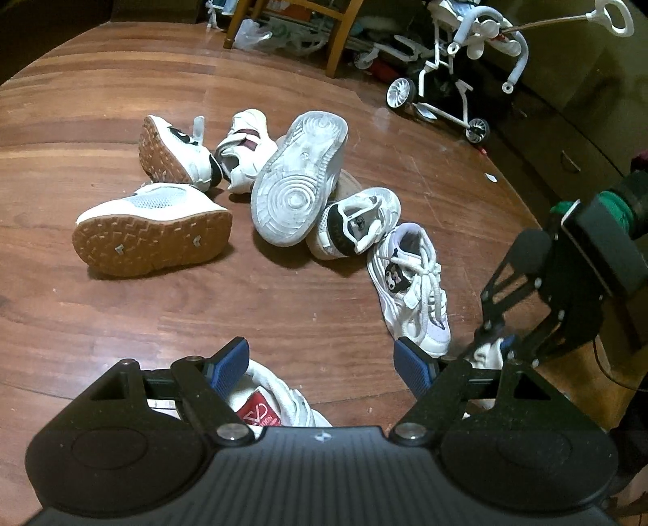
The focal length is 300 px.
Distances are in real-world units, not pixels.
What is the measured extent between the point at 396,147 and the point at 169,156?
57.4cm

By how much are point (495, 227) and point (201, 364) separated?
766 millimetres

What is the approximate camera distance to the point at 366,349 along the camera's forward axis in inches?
12.65

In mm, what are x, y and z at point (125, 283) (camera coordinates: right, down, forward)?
(-195, 14, 257)

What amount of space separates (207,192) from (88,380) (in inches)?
10.67

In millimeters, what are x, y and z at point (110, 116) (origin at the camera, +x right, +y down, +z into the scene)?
(-375, -273, 392)

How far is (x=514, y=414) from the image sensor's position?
0.058m

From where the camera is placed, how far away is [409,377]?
12.0 cm

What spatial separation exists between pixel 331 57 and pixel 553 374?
3.586ft

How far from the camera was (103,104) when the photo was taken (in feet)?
1.328

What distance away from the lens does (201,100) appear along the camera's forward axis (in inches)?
20.31

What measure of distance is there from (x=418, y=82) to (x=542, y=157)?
1.800 ft

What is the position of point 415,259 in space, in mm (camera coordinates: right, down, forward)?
(105, -11, 327)

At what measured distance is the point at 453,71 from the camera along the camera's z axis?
96.8 cm

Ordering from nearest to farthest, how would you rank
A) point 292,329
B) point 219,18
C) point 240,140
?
point 292,329 → point 240,140 → point 219,18

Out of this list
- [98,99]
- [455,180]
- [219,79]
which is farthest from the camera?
[455,180]

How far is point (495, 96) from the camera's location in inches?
39.00

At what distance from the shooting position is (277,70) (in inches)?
30.62

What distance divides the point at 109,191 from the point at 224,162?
6.36 inches

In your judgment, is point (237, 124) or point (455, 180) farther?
point (455, 180)

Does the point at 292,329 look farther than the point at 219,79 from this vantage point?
No

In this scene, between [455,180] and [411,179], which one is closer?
[411,179]

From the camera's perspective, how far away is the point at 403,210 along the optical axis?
0.527m
